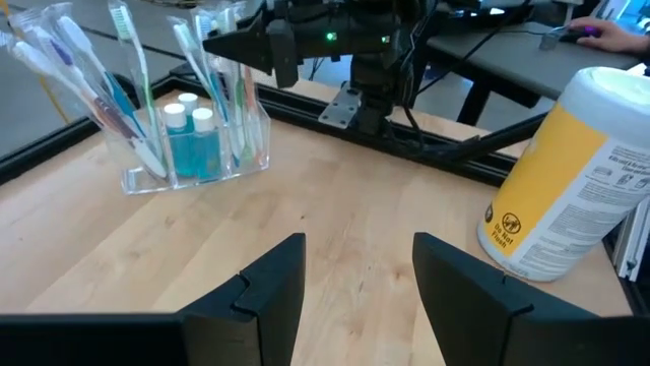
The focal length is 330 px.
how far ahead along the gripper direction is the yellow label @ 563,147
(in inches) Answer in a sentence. The approach-axis offset between the TCP and the yellow label @ 563,147 is 7.7 inches.
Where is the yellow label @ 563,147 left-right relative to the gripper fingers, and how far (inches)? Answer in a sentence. I need to move sideways to line up with the yellow label @ 563,147, and the move is 8.0 inches right.
